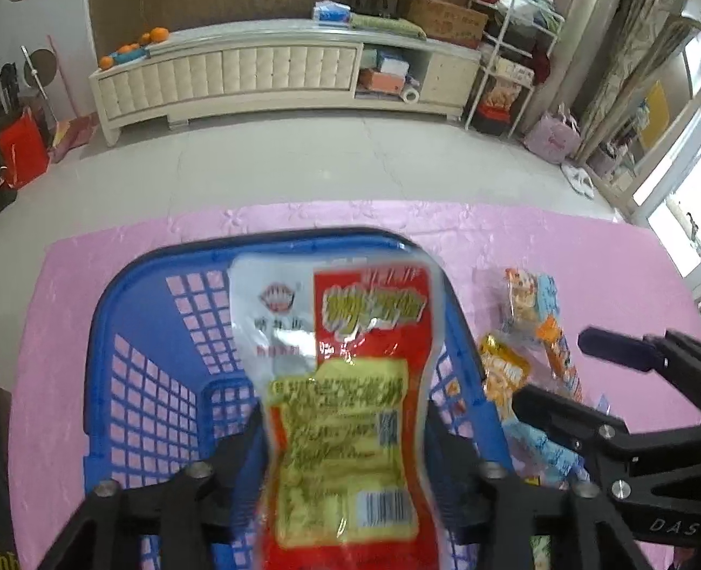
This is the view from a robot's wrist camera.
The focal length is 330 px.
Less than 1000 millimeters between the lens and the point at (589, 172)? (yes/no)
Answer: No
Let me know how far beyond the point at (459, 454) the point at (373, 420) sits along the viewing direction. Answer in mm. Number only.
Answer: 27
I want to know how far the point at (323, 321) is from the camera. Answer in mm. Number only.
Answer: 120
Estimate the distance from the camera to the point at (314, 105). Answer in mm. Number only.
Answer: 1304
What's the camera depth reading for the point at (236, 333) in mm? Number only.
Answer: 114
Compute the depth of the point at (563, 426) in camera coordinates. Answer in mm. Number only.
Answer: 97
